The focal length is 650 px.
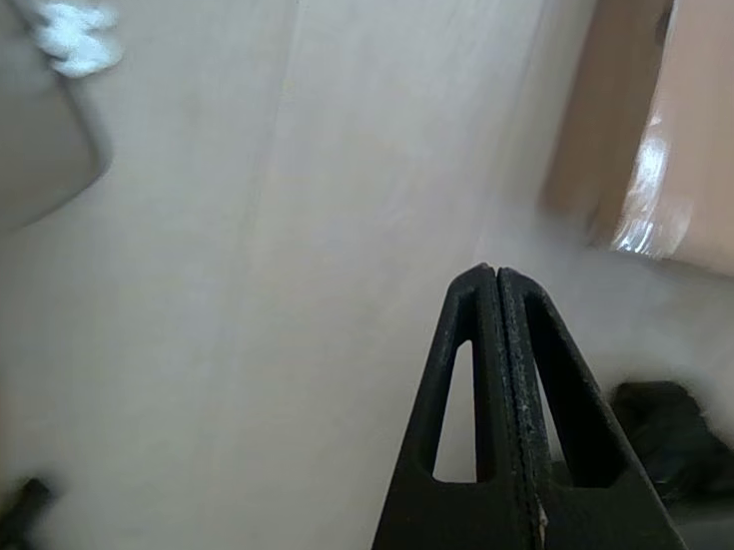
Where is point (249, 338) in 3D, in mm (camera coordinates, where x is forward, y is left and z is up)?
(651, 114, -64)

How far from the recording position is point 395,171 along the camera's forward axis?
62.3 centimetres

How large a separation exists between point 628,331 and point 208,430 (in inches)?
17.81

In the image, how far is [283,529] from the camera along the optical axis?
0.690 m

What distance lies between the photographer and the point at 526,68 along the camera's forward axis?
2.000 ft

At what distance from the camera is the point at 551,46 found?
1.989ft

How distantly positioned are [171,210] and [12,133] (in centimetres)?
17.3

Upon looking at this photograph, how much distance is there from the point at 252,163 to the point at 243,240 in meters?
0.072

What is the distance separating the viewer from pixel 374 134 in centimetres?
61.4

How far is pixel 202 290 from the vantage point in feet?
2.097

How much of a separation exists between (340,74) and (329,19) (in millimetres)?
46

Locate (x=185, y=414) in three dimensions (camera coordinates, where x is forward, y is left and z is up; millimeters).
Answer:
(664, 180, -141)

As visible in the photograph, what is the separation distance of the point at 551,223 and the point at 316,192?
0.235m

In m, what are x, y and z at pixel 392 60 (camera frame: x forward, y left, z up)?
(0.602, -0.025, 0.194)

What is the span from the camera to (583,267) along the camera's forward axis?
25.78 inches

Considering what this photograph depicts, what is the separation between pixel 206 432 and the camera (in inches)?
26.32

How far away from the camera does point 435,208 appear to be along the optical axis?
2.076ft

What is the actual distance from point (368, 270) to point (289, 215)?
0.301ft
